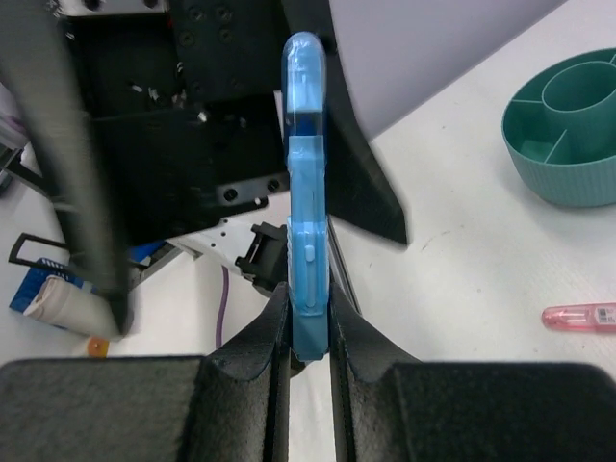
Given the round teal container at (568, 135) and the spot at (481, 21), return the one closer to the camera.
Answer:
round teal container at (568, 135)
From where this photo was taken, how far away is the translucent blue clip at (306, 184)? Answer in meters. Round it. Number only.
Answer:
0.11
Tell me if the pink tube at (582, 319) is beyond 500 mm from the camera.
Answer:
No
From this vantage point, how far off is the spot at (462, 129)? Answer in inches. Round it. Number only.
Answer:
22
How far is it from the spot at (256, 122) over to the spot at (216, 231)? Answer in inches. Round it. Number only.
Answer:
13
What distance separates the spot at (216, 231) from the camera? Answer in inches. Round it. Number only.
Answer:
18
